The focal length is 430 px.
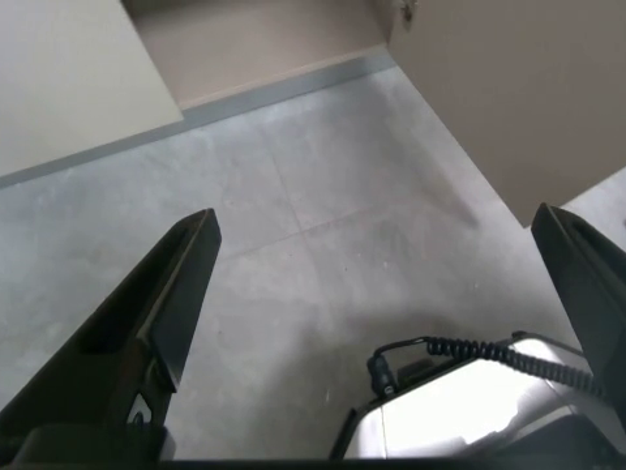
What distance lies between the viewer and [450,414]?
0.46 meters

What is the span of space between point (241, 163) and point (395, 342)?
45.4 centimetres

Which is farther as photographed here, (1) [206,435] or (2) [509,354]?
(1) [206,435]

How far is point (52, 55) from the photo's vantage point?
544 millimetres

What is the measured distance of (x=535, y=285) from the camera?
724 mm

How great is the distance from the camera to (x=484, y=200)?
0.78 meters

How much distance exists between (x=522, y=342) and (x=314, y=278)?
1.230 ft

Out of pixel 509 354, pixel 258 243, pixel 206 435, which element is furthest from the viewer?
pixel 258 243

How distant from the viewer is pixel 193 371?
2.352 feet

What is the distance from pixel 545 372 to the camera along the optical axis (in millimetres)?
467

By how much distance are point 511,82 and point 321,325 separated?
0.48m

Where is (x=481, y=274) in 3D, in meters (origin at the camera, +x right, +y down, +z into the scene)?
(0.306, 0.072, 0.736)

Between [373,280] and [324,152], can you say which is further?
[324,152]

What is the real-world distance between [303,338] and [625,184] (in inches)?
27.00

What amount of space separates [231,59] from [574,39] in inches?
19.48

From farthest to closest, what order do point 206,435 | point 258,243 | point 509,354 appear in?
point 258,243
point 206,435
point 509,354

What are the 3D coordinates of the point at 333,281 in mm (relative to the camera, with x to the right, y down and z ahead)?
(38, 83, 755)

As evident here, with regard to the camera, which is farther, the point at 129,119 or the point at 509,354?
the point at 129,119

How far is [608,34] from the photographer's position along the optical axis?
382mm

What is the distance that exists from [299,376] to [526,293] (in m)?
0.43

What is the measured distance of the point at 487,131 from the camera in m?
0.59

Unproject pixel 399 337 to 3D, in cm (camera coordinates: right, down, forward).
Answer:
(15.1, 17.7, 71.4)

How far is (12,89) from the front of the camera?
0.57 m
